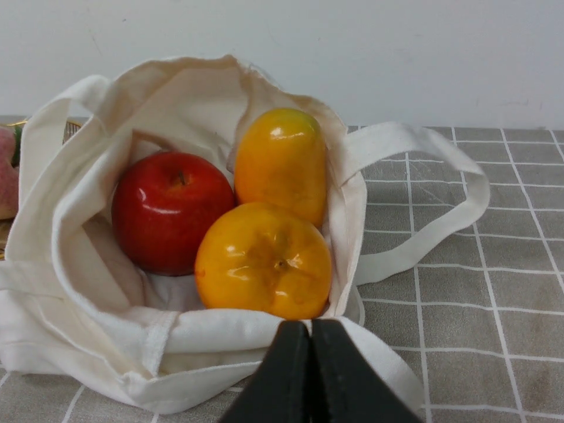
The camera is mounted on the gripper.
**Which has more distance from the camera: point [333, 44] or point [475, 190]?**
point [333, 44]

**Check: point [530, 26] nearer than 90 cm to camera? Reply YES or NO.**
YES

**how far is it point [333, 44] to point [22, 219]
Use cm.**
around 34.1 cm

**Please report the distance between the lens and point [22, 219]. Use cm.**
around 27.6 cm

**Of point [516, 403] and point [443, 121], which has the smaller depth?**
point [516, 403]

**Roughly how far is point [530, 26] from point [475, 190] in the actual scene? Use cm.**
around 25.3 cm

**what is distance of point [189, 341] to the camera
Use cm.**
around 23.7 cm

